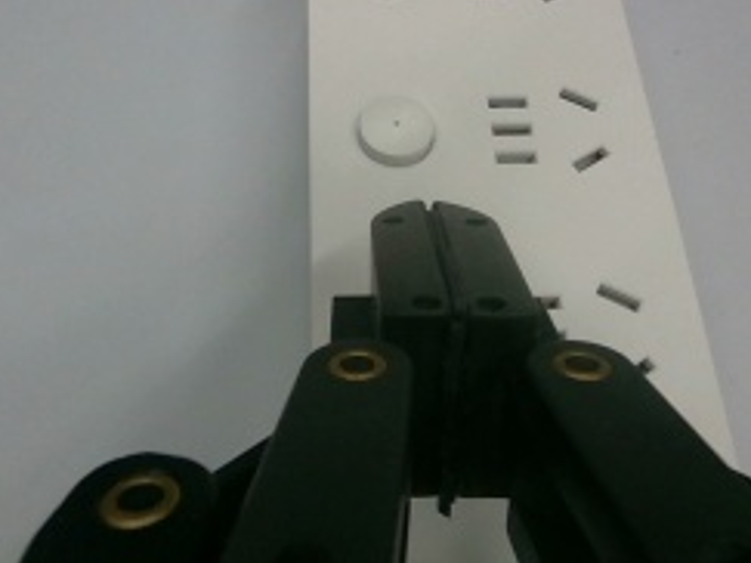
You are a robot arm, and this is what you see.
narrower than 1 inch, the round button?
Yes.
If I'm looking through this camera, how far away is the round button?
Approx. 5.1 inches.
